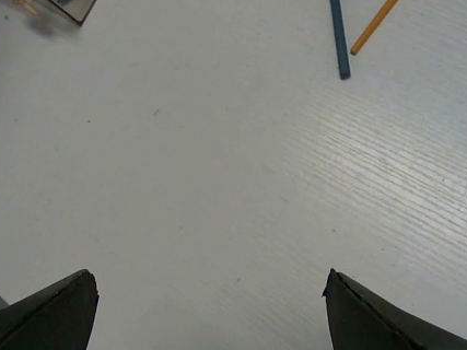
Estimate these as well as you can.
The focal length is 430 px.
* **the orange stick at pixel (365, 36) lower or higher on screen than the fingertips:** higher
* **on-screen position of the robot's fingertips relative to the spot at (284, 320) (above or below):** above
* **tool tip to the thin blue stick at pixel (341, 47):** 21 centimeters
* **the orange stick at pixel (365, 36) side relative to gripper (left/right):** right
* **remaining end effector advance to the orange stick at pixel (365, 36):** 20 centimeters
